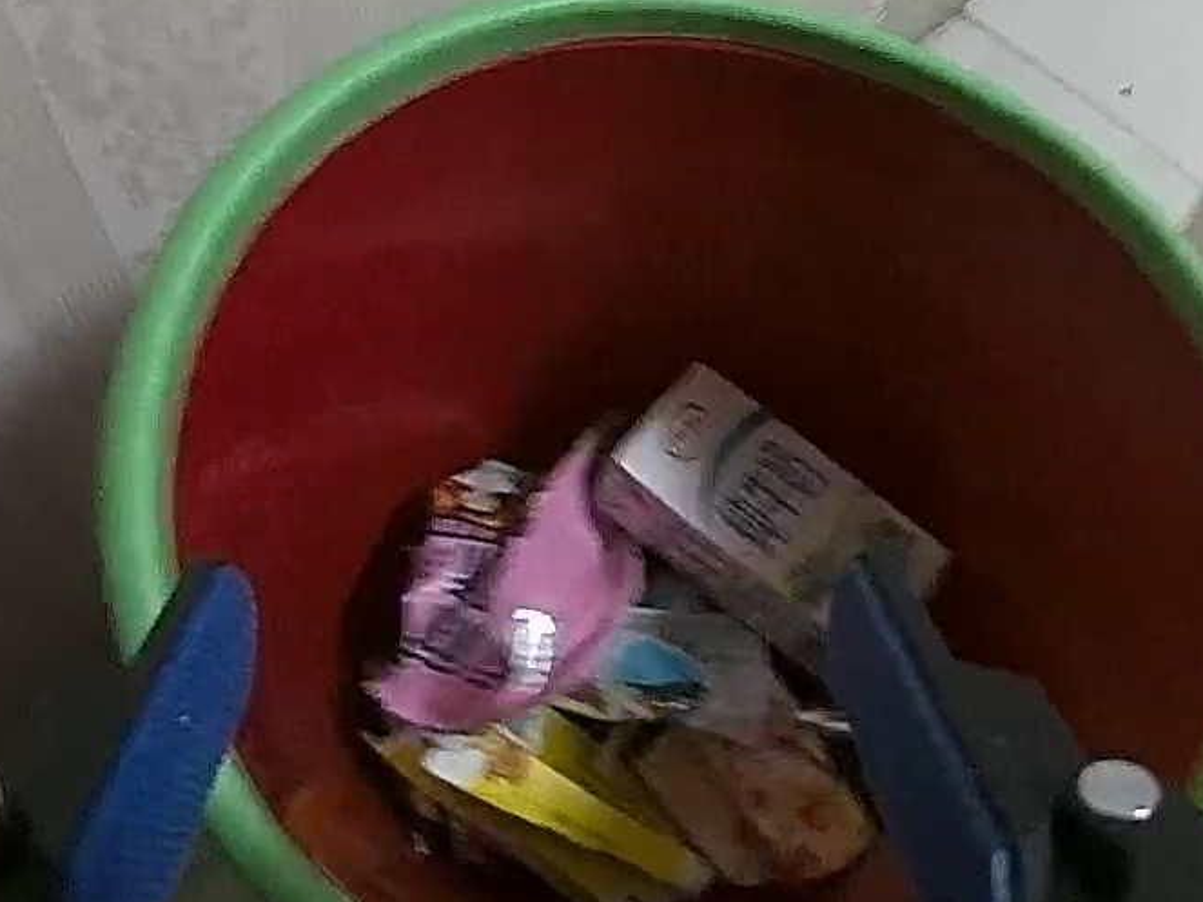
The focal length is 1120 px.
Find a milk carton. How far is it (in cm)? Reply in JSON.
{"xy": [739, 496], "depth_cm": 34.8}
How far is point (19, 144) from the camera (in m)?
0.31
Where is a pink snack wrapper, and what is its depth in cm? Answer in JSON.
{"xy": [503, 623], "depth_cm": 31.0}
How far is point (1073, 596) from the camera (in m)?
0.26
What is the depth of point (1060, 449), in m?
0.27
